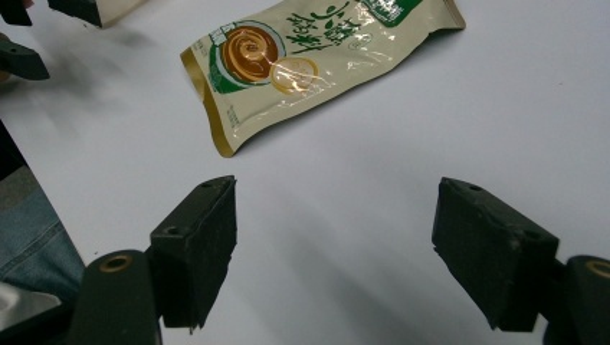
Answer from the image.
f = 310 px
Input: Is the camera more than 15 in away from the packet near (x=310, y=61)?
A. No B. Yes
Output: A
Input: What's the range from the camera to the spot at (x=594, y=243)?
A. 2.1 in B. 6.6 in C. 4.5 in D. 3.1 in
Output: C
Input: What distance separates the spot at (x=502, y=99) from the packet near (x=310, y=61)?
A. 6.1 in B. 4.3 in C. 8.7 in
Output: B
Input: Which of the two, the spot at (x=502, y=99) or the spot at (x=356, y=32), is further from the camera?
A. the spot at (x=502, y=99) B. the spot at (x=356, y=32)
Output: B
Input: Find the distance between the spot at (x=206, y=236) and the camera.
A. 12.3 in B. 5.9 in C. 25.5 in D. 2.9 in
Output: D
